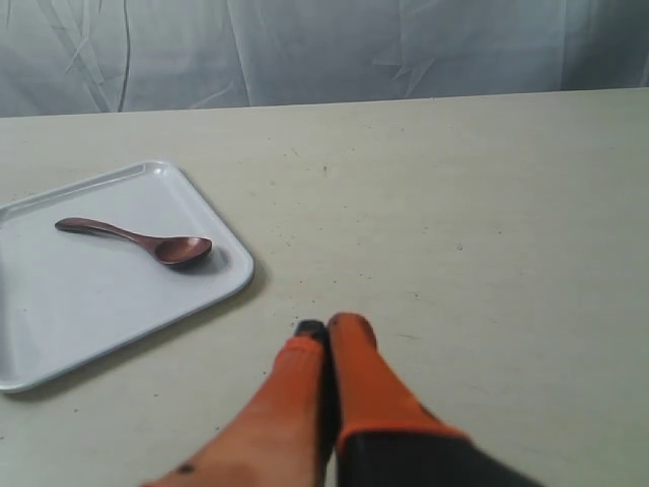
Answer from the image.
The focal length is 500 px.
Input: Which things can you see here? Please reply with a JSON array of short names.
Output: ["tray", "wooden spoon", "table", "grey sheeting", "orange and black gripper"]
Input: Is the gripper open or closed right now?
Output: The gripper is closed, with its fingertips together.
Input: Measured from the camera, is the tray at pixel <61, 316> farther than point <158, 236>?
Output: no
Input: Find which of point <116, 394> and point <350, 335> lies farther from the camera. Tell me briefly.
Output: I think point <116, 394>.
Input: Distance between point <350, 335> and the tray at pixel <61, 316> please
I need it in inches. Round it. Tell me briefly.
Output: About 14 inches apart.
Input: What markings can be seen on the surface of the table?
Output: Small dark specks and scuffs
